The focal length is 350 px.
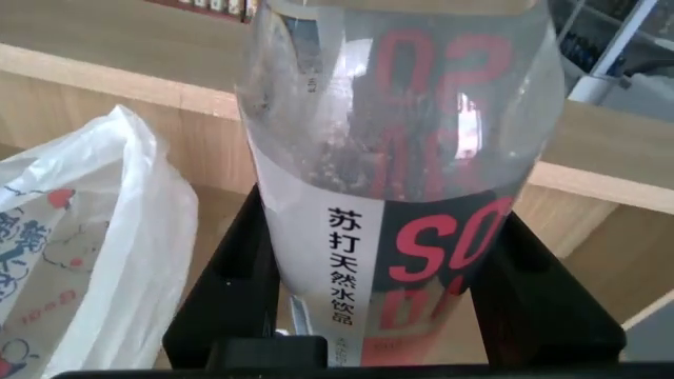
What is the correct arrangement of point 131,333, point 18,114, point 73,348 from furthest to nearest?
point 18,114 > point 131,333 > point 73,348

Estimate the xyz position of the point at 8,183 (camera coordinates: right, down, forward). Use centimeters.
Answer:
(-31.5, -0.5, 32.5)

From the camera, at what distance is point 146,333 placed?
1.189ft

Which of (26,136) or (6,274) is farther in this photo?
(26,136)

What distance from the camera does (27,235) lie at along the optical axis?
375 millimetres

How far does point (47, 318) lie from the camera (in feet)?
1.208

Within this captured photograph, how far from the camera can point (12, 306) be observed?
34.5 cm

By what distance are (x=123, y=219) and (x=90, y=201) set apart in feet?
0.452

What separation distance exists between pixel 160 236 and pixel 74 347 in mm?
149

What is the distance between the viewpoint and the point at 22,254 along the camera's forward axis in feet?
1.197

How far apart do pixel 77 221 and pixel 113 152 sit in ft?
0.438

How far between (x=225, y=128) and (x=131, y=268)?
0.654ft

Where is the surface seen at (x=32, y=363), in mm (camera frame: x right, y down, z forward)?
(-305, 176, 339)

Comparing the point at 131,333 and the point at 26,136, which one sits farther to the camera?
the point at 26,136

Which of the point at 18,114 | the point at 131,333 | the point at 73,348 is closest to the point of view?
the point at 73,348

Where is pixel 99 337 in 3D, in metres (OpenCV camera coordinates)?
(-0.209, 0.132, 0.299)

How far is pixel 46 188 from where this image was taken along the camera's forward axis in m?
0.341

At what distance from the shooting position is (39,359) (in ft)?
1.127

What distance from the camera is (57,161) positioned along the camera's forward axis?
1.118ft

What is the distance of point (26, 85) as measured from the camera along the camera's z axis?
0.434 meters

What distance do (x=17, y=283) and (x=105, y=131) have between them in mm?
184

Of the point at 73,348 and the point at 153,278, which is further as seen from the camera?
the point at 153,278

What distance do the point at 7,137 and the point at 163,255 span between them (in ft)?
1.034
